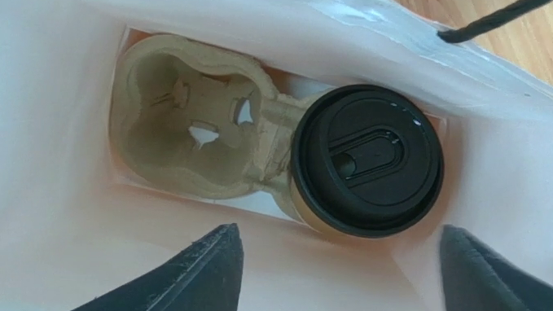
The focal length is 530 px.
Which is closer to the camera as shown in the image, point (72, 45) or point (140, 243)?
point (72, 45)

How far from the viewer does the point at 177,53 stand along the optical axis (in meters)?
0.36

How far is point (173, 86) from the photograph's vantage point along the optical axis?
0.39 metres

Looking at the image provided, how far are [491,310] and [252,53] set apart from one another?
278 mm

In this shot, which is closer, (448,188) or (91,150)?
(448,188)

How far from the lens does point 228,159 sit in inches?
15.23

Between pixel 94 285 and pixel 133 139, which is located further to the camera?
pixel 133 139

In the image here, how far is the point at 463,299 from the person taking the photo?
109 mm

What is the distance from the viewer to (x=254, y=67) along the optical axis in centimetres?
35.1

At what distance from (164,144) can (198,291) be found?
28.8 cm

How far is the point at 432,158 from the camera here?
0.28m

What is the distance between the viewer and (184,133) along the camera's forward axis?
39.4cm

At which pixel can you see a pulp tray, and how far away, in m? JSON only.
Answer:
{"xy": [186, 116], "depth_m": 0.398}

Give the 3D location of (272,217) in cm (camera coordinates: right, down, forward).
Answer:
(-0.2, 4.8, 40.2)

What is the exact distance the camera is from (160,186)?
0.39 metres

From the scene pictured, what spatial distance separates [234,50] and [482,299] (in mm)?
279

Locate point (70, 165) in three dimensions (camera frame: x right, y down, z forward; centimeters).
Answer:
(-12.3, 0.7, 33.5)

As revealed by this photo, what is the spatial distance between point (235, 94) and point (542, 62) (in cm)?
24.0

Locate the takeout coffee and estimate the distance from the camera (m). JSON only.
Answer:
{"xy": [368, 161], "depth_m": 0.284}
